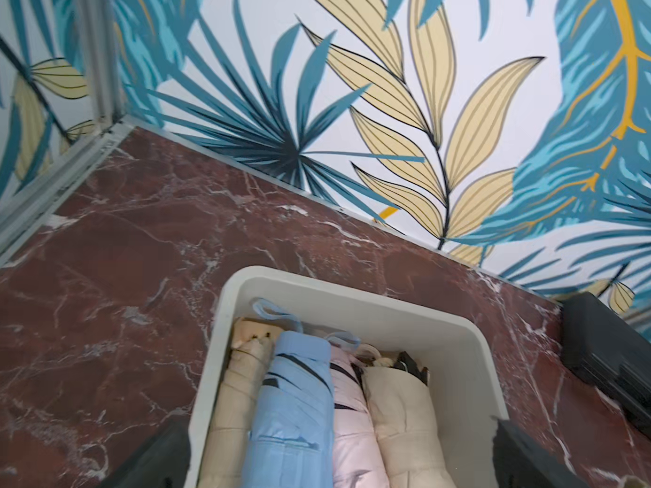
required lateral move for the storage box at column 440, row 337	Right.
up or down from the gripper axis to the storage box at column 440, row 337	Down.
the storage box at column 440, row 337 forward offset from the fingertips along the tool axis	23.4 centimeters.
